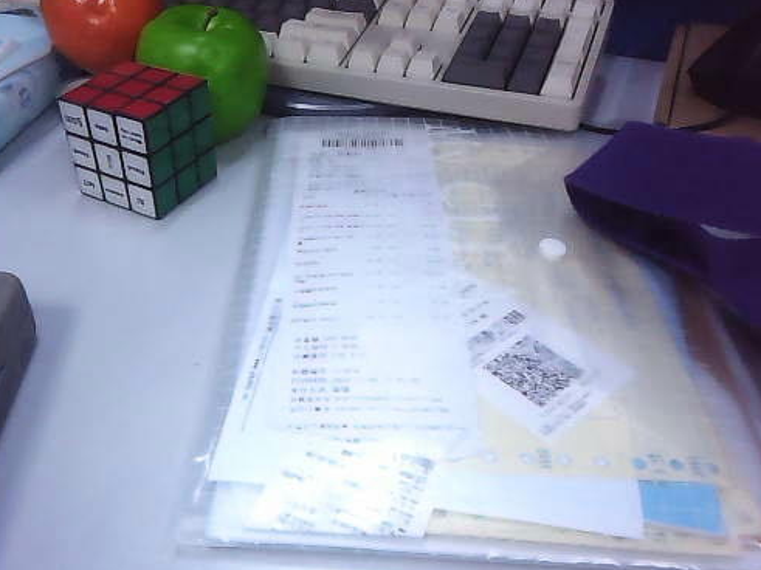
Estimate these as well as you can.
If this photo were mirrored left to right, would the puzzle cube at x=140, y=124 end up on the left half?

no

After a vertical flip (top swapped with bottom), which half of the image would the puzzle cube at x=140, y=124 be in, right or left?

left

